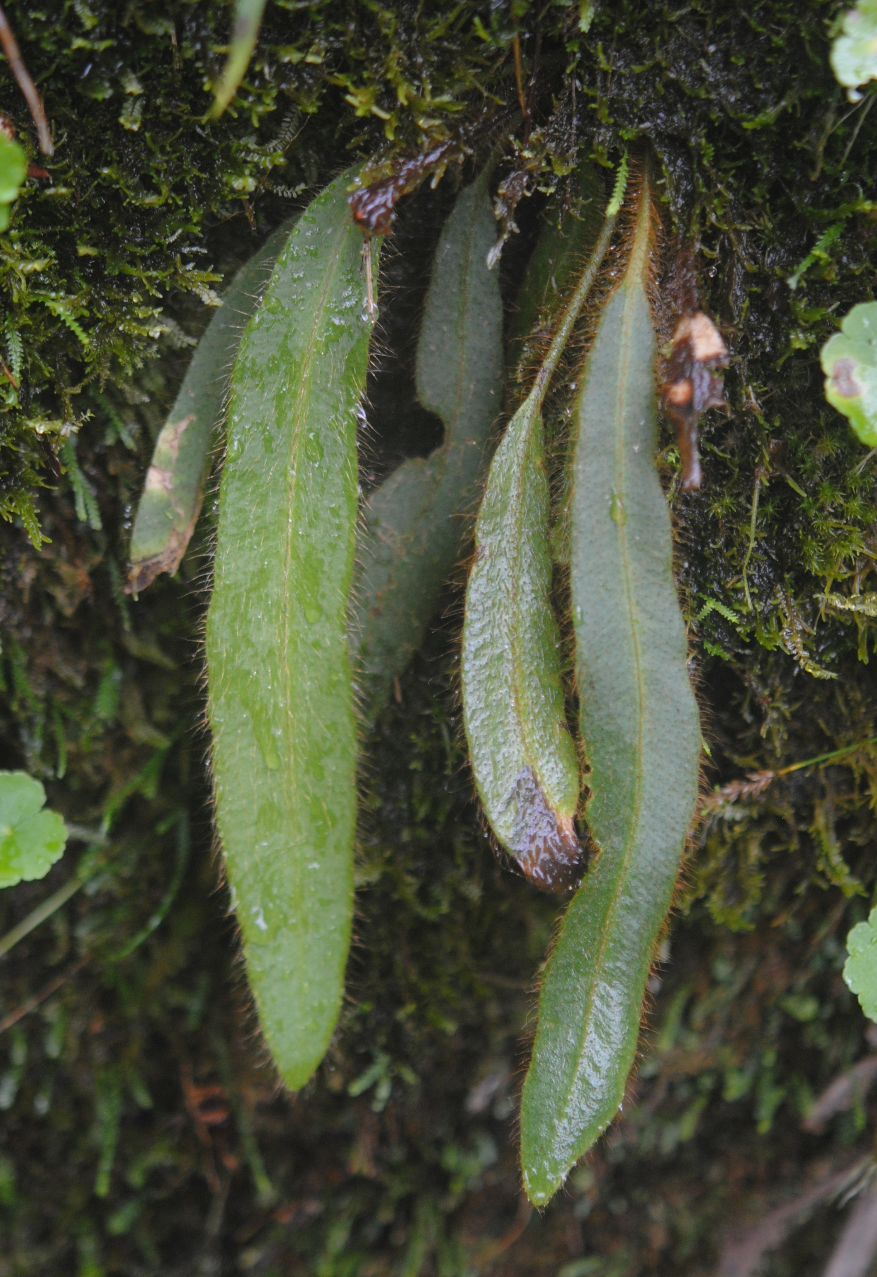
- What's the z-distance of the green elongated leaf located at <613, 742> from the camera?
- Approximately 13.3 centimeters
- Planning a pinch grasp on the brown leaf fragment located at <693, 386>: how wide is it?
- Approximately 0.7 centimeters
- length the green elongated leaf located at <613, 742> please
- Approximately 12.8 centimeters
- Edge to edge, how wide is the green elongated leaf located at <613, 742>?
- Approximately 1.5 centimeters
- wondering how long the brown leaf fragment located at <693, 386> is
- Approximately 2.2 centimeters
